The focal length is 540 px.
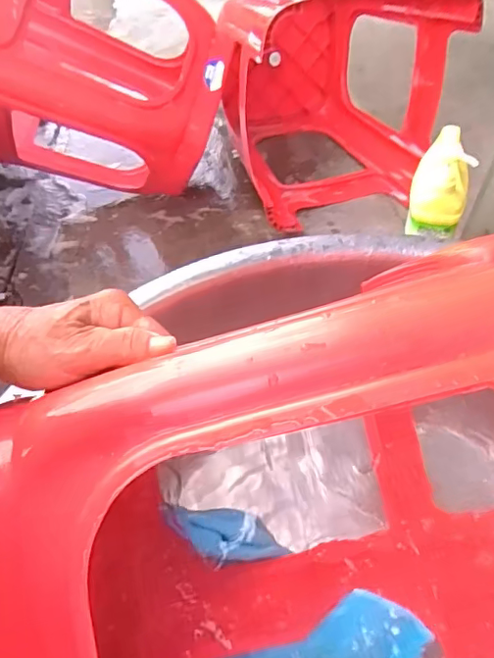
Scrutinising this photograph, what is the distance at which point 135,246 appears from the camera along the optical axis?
103.1cm

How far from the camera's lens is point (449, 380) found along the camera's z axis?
27.1 cm

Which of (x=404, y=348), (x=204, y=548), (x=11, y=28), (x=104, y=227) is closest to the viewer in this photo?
(x=404, y=348)

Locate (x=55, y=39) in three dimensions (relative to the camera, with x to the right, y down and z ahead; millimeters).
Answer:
(-388, -585, 1108)

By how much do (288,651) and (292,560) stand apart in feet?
0.290

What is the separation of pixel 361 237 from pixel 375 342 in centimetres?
34.9

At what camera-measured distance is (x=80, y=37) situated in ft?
3.637

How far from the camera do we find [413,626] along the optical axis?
0.470 meters

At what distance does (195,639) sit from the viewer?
0.450m

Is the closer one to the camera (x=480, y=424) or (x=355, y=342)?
(x=355, y=342)

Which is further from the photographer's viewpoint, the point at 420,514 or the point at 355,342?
the point at 420,514

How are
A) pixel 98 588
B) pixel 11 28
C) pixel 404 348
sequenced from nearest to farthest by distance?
1. pixel 404 348
2. pixel 98 588
3. pixel 11 28

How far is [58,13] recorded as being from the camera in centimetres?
105.9

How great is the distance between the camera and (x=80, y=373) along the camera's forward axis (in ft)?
1.012

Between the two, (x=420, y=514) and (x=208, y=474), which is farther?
(x=208, y=474)

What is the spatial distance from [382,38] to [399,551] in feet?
5.109

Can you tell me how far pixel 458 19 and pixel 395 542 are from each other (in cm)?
72.7

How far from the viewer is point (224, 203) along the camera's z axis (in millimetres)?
1081

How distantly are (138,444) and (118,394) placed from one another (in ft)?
0.104

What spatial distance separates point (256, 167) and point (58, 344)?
3.028 ft

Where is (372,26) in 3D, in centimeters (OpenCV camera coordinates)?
(36.1, -86.7, 159.0)

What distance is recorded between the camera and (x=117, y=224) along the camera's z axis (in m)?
1.063

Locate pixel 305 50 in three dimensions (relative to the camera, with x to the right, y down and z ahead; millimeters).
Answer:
(120, -574, 1139)
